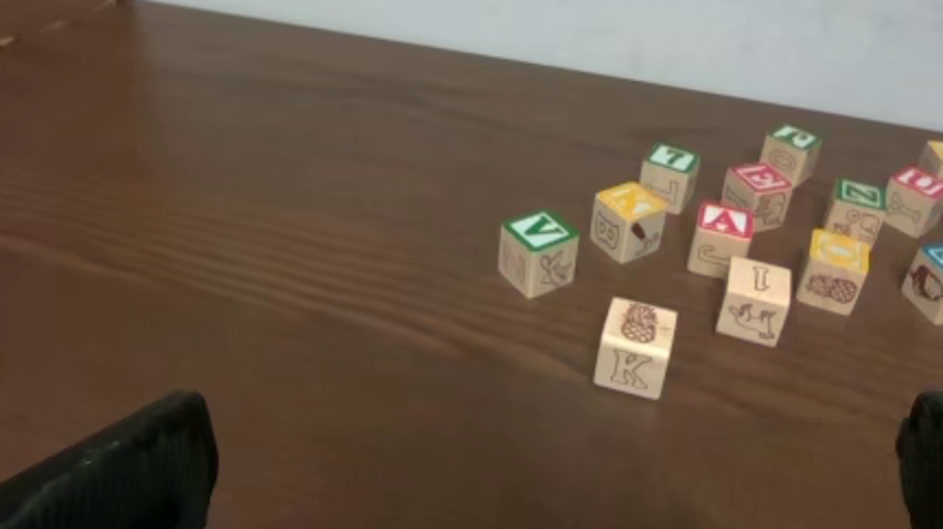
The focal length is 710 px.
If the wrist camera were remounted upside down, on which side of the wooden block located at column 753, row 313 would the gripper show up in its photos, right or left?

Right

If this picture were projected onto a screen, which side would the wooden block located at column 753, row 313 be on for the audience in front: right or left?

Right

